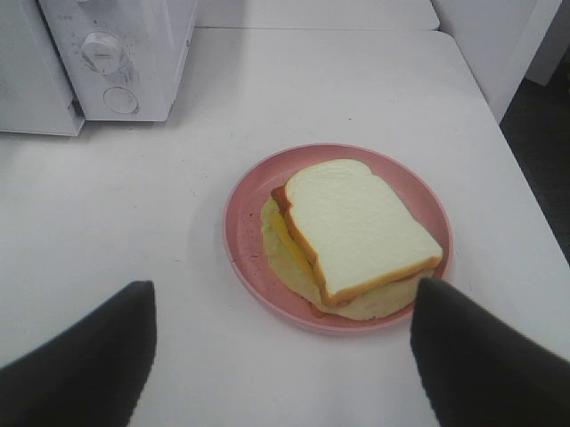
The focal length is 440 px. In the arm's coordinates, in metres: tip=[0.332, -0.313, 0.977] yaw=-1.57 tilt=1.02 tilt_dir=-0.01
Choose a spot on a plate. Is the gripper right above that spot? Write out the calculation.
Plate: pixel (245, 223)
Spot straight below the gripper: below the image
Gap right in the image: about -0.028 m
Gap up in the image: about 0.194 m
Image right, in the arm's axes = (cos(yaw), sin(yaw)) = (cos(-1.57), sin(-1.57)) = (0.001, -1.000)
Image up, in the arm's axes = (-sin(yaw), cos(yaw)) = (1.000, 0.001)
Move = gap right * image right + gap up * image up = -0.028 * (0.001, -1.000) + 0.194 * (1.000, 0.001) = (0.194, 0.028) m
Target = tip + move = (0.332, -0.313) + (0.194, 0.028) = (0.526, -0.285) m
Length of the move = sqrt(0.194^2 + 0.028^2) = 0.196 m
Lined up (within 0.02 m)? 0.196 >= 0.02, so no
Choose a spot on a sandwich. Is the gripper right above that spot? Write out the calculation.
Sandwich: pixel (352, 235)
Spot straight below the gripper: below the image
Gap right in the image: about 0.065 m
Gap up in the image: about 0.152 m
Image right, in the arm's axes = (cos(yaw), sin(yaw)) = (cos(-1.57), sin(-1.57)) = (0.001, -1.000)
Image up, in the arm's axes = (-sin(yaw), cos(yaw)) = (1.000, 0.001)
Move = gap right * image right + gap up * image up = 0.065 * (0.001, -1.000) + 0.152 * (1.000, 0.001) = (0.152, -0.065) m
Target = tip + move = (0.332, -0.313) + (0.152, -0.065) = (0.484, -0.378) m
Length of the move = sqrt(0.152^2 + (-0.065)^2) = 0.165 m
Lined up (within 0.02 m)? 0.165 >= 0.02, so no
